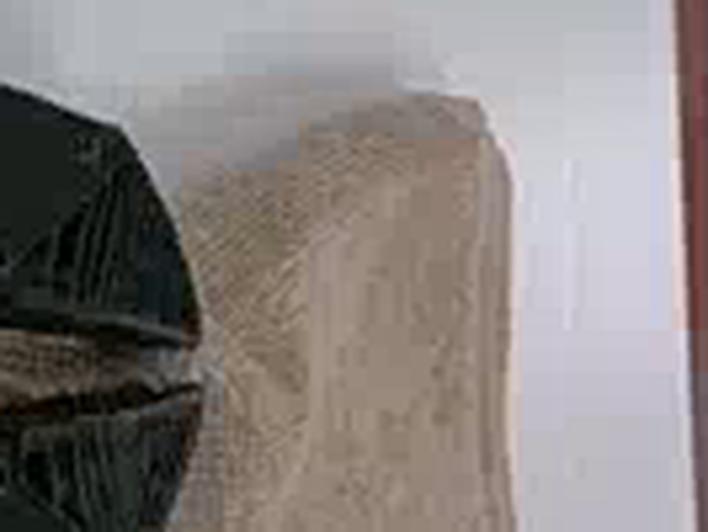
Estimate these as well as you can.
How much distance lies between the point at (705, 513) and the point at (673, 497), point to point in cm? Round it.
278 centimeters.
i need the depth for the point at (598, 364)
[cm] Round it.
48 centimeters.
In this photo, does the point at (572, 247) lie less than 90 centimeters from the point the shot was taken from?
Yes.
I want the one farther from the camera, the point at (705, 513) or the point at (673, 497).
The point at (705, 513).
